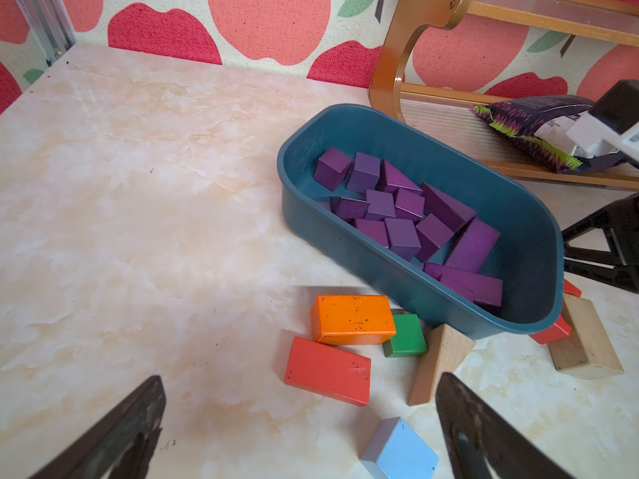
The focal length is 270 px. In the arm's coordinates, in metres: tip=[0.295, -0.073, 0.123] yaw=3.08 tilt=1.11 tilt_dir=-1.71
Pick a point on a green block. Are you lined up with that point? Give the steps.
Green block: pixel (407, 343)
Going straight down, the gripper lands at: (272, 415)
Offset right in the image ≈ 0.102 m
Offset up in the image ≈ 0.044 m
Image right, in the arm's axes = (cos(yaw), sin(yaw)) = (cos(3.08), sin(3.08)) = (-0.998, 0.062)
Image up, in the arm's axes = (-sin(yaw), cos(yaw)) = (-0.062, -0.998)
Move = offset right × image right + offset up × image up = 0.102 × (-0.998, 0.062) + 0.044 × (-0.062, -0.998) = (-0.105, -0.038) m
Target = tip + move = (0.295, -0.073) + (-0.105, -0.038) = (0.190, -0.111) m
Length of the move = √((-0.105)² + (-0.038)²) = 0.112 m
Lined up (within 0.02 m)? 0.112 ≥ 0.02, so no
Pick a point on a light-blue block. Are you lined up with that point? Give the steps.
Light-blue block: pixel (399, 456)
Going straight down, the gripper lands at: (272, 415)
Offset right in the image ≈ 0.074 m
Offset up in the image ≈ -0.021 m
Image right, in the arm's axes = (cos(yaw), sin(yaw)) = (cos(3.08), sin(3.08)) = (-0.998, 0.062)
Image up, in the arm's axes = (-sin(yaw), cos(yaw)) = (-0.062, -0.998)
Move = offset right × image right + offset up × image up = 0.074 × (-0.998, 0.062) + (-0.021) × (-0.062, -0.998) = (-0.073, 0.026) m
Target = tip + move = (0.295, -0.073) + (-0.073, 0.026) = (0.222, -0.047) m
Length of the move = √((-0.073)² + 0.026²) = 0.077 m
Lined up (within 0.02 m)? 0.077 ≥ 0.02, so no
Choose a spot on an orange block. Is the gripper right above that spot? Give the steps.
Orange block: pixel (351, 320)
Going straight down, the gripper lands at: (272, 415)
Offset right in the image ≈ 0.054 m
Offset up in the image ≈ 0.055 m
Image right, in the arm's axes = (cos(yaw), sin(yaw)) = (cos(3.08), sin(3.08)) = (-0.998, 0.062)
Image up, in the arm's axes = (-sin(yaw), cos(yaw)) = (-0.062, -0.998)
Move = offset right × image right + offset up × image up = 0.054 × (-0.998, 0.062) + 0.055 × (-0.062, -0.998) = (-0.057, -0.052) m
Target = tip + move = (0.295, -0.073) + (-0.057, -0.052) = (0.238, -0.125) m
Length of the move = √((-0.057)² + (-0.052)²) = 0.077 m
Lined up (within 0.02 m)? 0.077 ≥ 0.02, so no
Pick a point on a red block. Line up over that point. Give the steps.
Red block: pixel (324, 370)
Going straight down, the gripper lands at: (272, 415)
Offset right in the image ≈ 0.035 m
Offset up in the image ≈ 0.024 m
Image right, in the arm's axes = (cos(yaw), sin(yaw)) = (cos(3.08), sin(3.08)) = (-0.998, 0.062)
Image up, in the arm's axes = (-sin(yaw), cos(yaw)) = (-0.062, -0.998)
Move = offset right × image right + offset up × image up = 0.035 × (-0.998, 0.062) + 0.024 × (-0.062, -0.998) = (-0.036, -0.022) m
Target = tip + move = (0.295, -0.073) + (-0.036, -0.022) = (0.259, -0.095) m
Length of the move = √((-0.036)² + (-0.022)²) = 0.042 m
Lined up before moving (within 0.02 m)? 0.042 ≥ 0.02, so no
